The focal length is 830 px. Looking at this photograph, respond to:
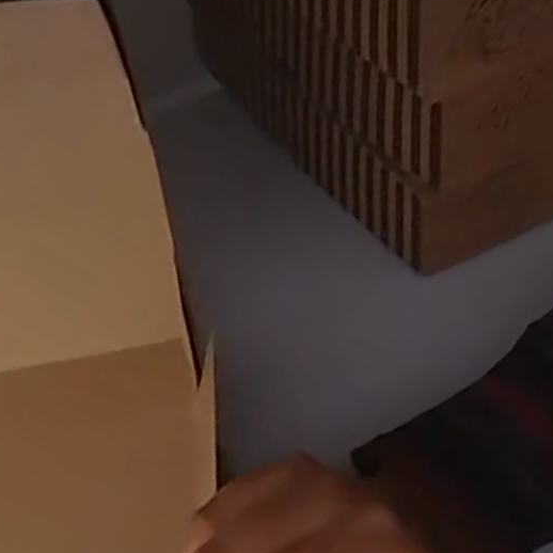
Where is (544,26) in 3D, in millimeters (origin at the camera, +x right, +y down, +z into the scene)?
(121, -112, 365)

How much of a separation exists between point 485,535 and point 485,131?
189 mm

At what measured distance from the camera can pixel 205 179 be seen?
1.602ft

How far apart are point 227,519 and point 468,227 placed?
0.801ft

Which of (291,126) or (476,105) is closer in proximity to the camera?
(476,105)

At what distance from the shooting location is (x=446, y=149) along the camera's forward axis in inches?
15.20

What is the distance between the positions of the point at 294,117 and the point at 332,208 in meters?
0.065

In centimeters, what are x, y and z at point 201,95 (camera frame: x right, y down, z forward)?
(-5.3, -12.9, 58.3)

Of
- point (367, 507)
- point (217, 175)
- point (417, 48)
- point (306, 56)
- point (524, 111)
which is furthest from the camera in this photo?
point (217, 175)

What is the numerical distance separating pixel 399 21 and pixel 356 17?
3.2 cm

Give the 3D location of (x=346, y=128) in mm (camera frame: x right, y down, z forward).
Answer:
(37, -79, 437)

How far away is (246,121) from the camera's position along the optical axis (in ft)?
1.826

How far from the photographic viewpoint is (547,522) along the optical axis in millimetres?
307

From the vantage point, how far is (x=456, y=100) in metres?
0.360

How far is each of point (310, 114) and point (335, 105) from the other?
0.048 m

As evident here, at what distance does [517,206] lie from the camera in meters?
0.444

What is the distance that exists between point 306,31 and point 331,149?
6.9cm

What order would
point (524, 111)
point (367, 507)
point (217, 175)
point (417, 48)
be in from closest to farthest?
point (367, 507) < point (417, 48) < point (524, 111) < point (217, 175)

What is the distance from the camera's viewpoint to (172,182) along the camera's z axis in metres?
0.479

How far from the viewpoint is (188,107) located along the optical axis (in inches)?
22.41

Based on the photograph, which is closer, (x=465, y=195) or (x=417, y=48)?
(x=417, y=48)

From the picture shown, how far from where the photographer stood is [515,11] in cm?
34.9

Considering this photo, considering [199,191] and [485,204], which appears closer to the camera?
[485,204]
